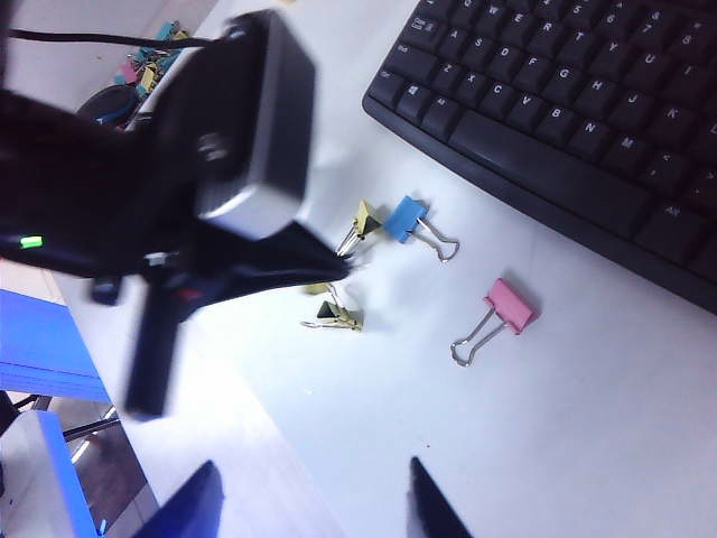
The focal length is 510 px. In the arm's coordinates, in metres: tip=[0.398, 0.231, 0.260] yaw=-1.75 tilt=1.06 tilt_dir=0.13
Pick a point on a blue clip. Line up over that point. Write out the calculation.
Blue clip: at (401, 223)
Going straight down, the gripper lands at: (529, 491)
Gap right in the picture ~ -0.055 m
Gap up in the picture ~ 0.146 m
Picture right, in the arm's axes = (cos(yaw), sin(yaw)) = (cos(-1.75), sin(-1.75)) = (-0.178, -0.984)
Picture up, in the arm's axes = (-sin(yaw), cos(yaw)) = (0.984, -0.178)
Move = gap right * picture right + gap up * picture up = -0.055 * (-0.178, -0.984) + 0.146 * (0.984, -0.178) = (0.153, 0.028) m
New position = tip + move = (0.398, 0.231) + (0.153, 0.028) = (0.551, 0.259) m
Distance to move = sqrt(0.153**2 + 0.028**2) = 0.156 m
Already lined up (within 0.02 m)? 0.156 >= 0.02, so no
